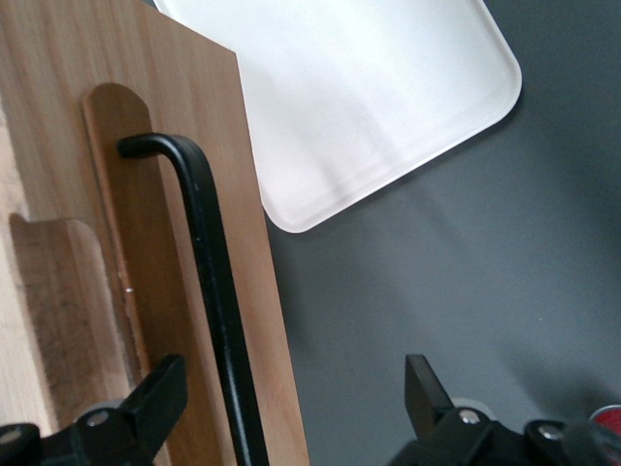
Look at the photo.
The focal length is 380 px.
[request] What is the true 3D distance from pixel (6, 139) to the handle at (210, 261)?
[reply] 0.068 metres
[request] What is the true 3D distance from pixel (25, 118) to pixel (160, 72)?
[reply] 0.070 metres
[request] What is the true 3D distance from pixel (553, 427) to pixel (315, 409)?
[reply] 0.387 metres
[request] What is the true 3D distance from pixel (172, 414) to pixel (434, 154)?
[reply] 0.300 metres
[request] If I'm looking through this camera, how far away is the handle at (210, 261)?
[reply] 0.131 metres
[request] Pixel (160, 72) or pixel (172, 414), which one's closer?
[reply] pixel (172, 414)
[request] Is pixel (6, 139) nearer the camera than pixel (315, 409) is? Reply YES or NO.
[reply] YES
